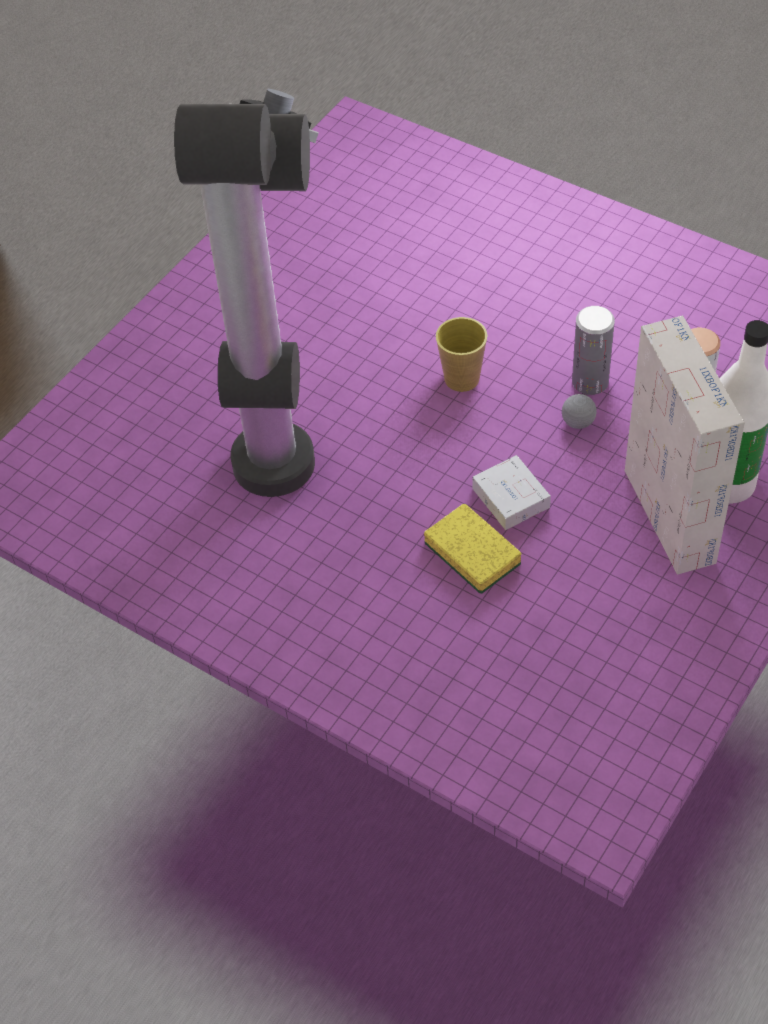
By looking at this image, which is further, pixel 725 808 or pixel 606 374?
pixel 725 808

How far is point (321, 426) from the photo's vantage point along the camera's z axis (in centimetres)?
230.9

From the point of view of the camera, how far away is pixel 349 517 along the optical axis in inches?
86.95

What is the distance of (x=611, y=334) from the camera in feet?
7.320

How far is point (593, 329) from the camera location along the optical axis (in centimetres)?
221.5

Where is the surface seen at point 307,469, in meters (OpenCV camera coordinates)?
(-0.105, -0.058, 2.229)

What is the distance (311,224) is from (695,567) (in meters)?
0.861

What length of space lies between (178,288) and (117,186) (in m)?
1.184

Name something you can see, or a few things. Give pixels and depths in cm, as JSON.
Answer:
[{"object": "ball", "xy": [579, 411], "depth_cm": 224.7}, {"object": "box", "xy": [511, 492], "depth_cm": 218.7}]

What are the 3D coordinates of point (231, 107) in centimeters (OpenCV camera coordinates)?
(-16.9, -44.8, 179.5)

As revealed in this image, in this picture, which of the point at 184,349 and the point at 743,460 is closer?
the point at 743,460

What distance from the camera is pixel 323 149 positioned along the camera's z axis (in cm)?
266.8

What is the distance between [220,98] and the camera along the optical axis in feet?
12.286

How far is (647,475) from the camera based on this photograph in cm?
213.9

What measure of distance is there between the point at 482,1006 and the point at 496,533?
76.7 centimetres

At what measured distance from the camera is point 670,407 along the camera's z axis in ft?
6.488

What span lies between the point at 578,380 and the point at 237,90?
5.802ft

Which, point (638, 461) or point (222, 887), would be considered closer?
point (638, 461)
